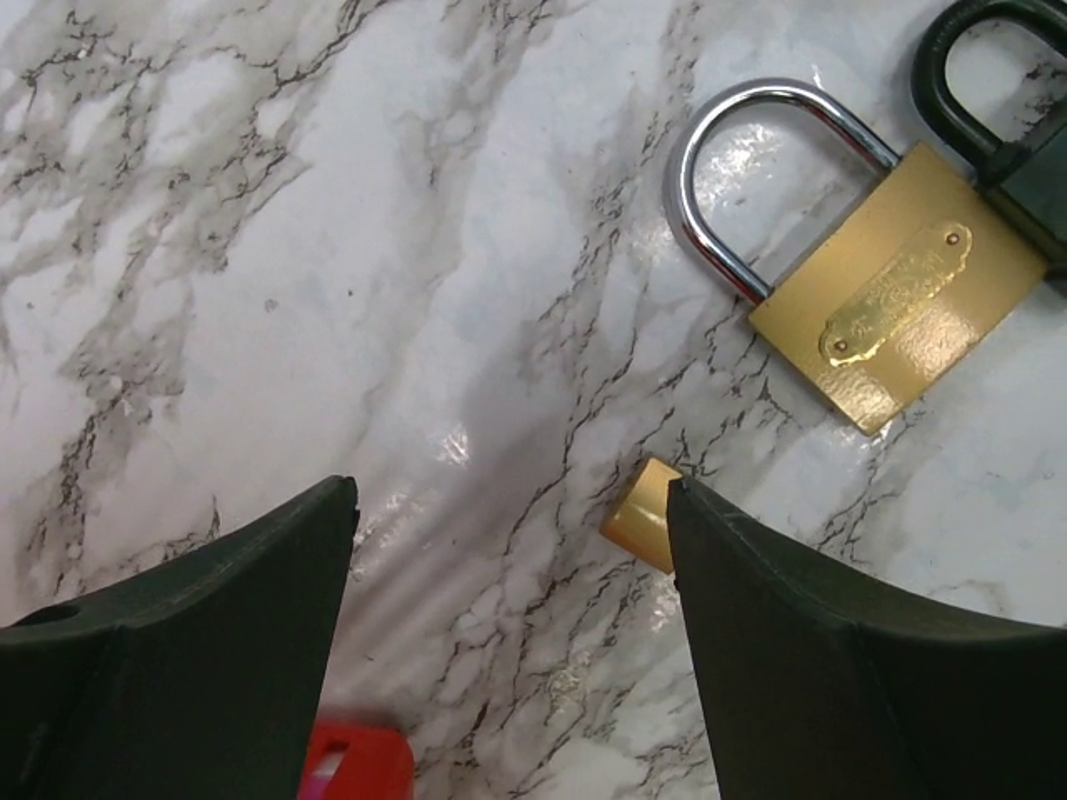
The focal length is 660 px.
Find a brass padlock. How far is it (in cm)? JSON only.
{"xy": [921, 274], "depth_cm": 17.7}
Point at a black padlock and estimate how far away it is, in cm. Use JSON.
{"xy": [1021, 174], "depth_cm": 16.6}
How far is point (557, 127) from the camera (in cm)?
19.8
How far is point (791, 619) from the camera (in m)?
0.077
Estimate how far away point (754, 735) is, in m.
0.091
